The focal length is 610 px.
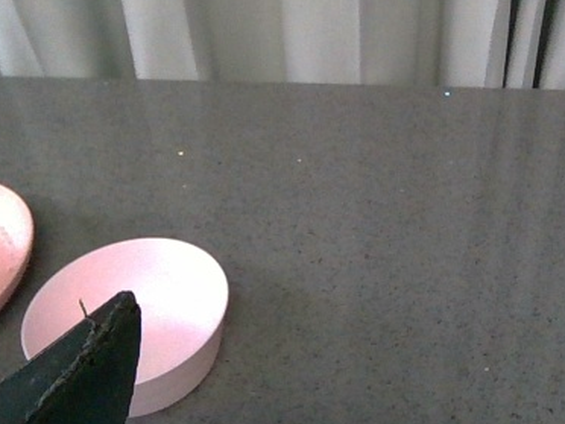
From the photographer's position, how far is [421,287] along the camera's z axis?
437mm

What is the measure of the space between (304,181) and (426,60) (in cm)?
25.3

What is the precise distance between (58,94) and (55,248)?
31.1 centimetres

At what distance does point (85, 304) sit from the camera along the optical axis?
41.9 centimetres

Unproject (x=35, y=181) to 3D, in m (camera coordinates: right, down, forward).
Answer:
(-0.230, -0.029, 0.590)

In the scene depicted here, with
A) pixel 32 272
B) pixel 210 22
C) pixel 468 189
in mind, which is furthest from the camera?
pixel 210 22

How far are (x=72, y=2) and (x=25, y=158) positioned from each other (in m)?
0.224

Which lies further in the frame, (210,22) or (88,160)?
(210,22)

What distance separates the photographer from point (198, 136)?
0.645 metres

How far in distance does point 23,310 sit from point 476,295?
32.1cm

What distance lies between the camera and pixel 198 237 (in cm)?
50.4

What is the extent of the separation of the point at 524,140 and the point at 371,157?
16.4 centimetres

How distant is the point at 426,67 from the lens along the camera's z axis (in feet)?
2.306

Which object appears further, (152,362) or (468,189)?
(468,189)

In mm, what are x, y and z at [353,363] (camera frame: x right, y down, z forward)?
(45, 96, 388)

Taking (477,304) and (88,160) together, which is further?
(88,160)

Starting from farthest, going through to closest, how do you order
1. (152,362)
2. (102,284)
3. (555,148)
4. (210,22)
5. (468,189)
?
(210,22)
(555,148)
(468,189)
(102,284)
(152,362)

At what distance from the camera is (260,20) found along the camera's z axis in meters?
0.713

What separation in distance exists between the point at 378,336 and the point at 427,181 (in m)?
0.196

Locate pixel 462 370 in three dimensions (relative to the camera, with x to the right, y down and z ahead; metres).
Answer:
(0.113, 0.099, 0.377)

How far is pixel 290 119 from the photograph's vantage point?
665mm

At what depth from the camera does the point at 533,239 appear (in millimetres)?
473

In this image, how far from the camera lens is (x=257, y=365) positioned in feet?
1.289
